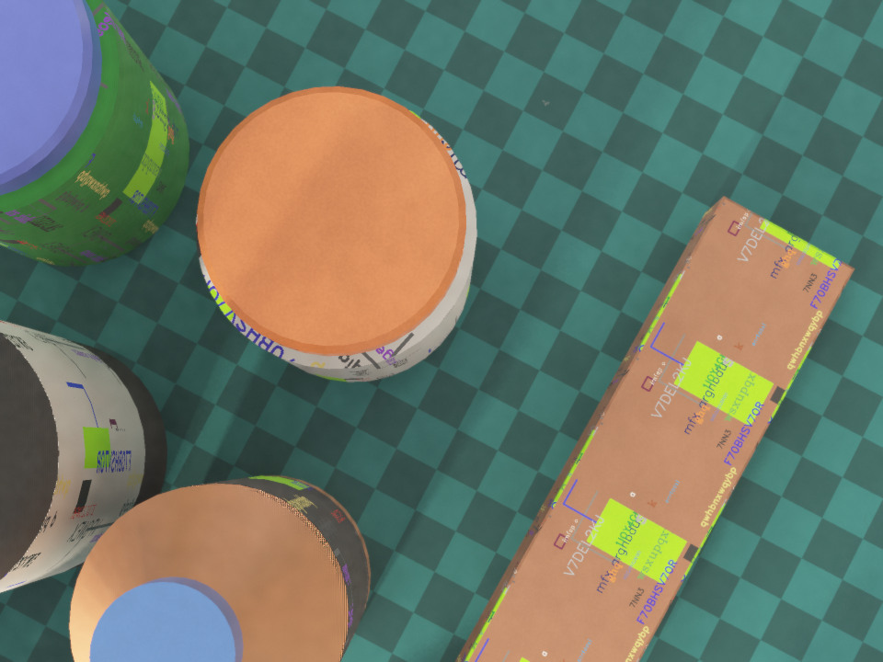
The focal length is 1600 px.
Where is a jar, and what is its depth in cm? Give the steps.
Position in the image: (338, 233)
Opposite edges: (197, 213), (473, 252)
Apparent size = sqrt((473 - 197)^2 + (252 - 213)^2) = 279 px
Physical size: about 7.6 cm
Distance from the camera = focal length * physical size / apparent size = 1600 * 7.6 / 279 = 43.6 cm
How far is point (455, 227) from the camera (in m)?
0.422
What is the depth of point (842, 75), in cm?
54.1
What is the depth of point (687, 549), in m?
0.492
